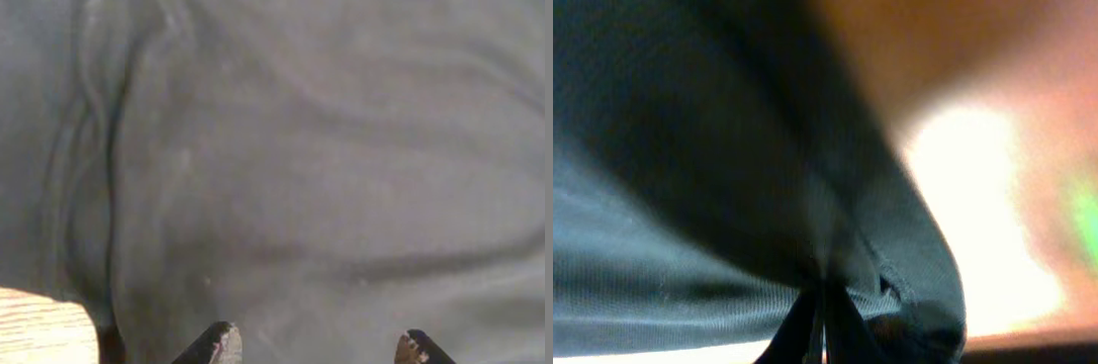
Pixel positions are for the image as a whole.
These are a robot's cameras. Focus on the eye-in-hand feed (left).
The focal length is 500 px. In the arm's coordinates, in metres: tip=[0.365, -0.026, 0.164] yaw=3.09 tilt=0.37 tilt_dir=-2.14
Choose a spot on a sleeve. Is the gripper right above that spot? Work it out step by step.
Sleeve: pixel (14, 158)
Going straight down, the gripper lands at: (257, 193)
Error right in the picture ≈ -0.118 m
Error up in the picture ≈ 0.019 m
Picture right, in the arm's axes = (cos(yaw), sin(yaw)) = (cos(3.09), sin(3.09)) = (-0.999, 0.052)
Picture up, in the arm's axes = (-sin(yaw), cos(yaw)) = (-0.052, -0.999)
Move = error right × picture right + error up × picture up = -0.118 × (-0.999, 0.052) + 0.019 × (-0.052, -0.999) = (0.117, -0.025) m
New position = tip + move = (0.365, -0.026) + (0.117, -0.025) = (0.482, -0.051) m
Distance to move = √(0.117² + (-0.025)²) = 0.120 m
Lined up (within 0.02 m)? 0.120 ≥ 0.02, so no
